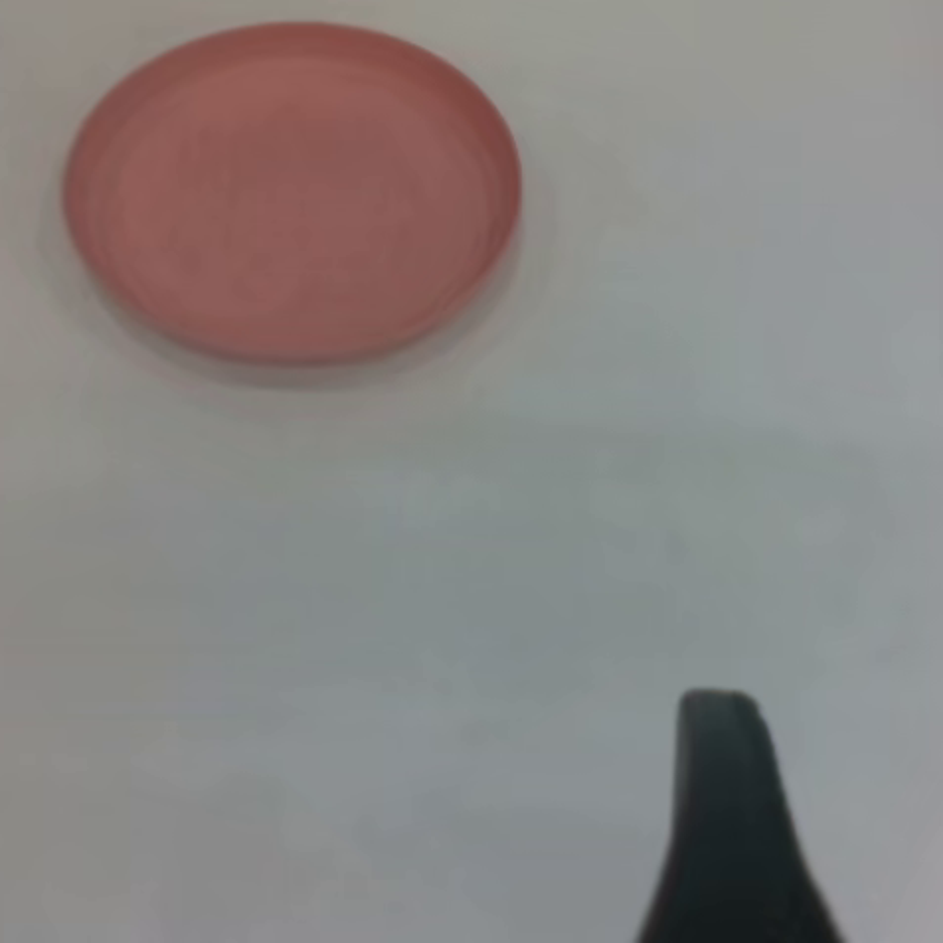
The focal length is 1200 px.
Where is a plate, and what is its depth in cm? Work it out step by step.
Pixel: (293, 188)
Edge pixels: (64, 193), (520, 193)
Size in the image = 520 - 64 = 456 px
Actual size: about 20.7 cm
Depth = focal length * actual size / size in the image = 1200 * 20.7 / 456 = 54.5 cm
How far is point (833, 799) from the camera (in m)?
0.432
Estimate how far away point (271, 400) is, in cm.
50.7
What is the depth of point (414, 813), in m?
0.421
